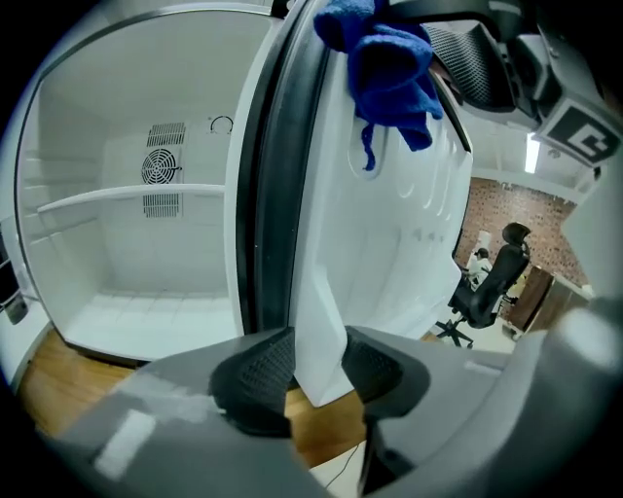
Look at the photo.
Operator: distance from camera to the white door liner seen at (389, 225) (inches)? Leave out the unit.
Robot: 5.6
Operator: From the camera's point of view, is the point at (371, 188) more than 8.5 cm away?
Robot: yes
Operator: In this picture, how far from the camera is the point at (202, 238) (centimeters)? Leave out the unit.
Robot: 27.1
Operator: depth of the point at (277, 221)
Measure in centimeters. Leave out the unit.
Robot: 7.8
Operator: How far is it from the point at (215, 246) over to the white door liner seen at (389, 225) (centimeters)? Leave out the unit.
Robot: 33.2
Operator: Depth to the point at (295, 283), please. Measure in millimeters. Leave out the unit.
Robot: 100
